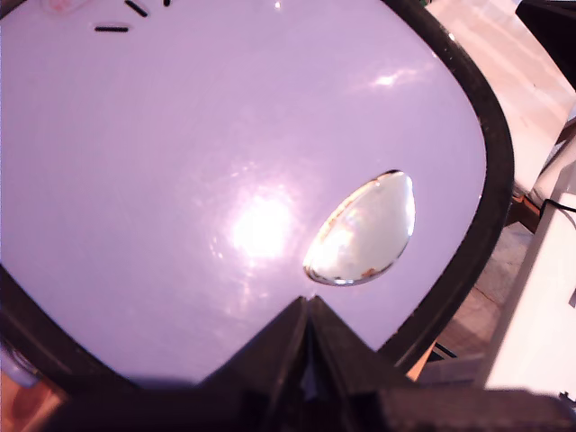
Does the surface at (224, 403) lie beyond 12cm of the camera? no
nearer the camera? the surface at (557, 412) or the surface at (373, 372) The surface at (557, 412), by the look of it.
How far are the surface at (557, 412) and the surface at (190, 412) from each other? Close to 4.8cm.
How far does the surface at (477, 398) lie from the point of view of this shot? Approximately 5.5cm.
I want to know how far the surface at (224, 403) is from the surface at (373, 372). About 3.9cm apart.
